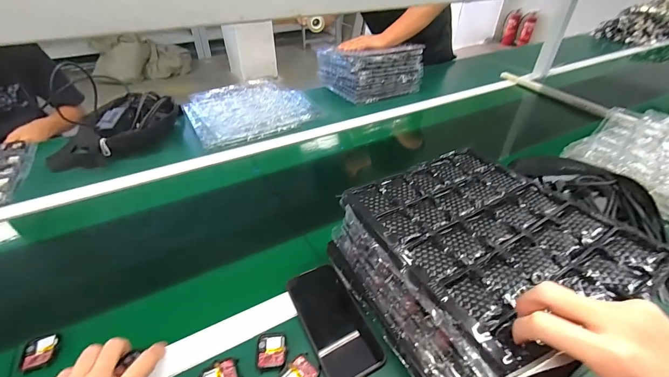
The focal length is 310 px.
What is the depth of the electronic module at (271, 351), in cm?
39.9
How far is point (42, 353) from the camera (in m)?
0.403
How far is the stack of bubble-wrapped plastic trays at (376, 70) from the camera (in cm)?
113.7
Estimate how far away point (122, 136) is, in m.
0.743
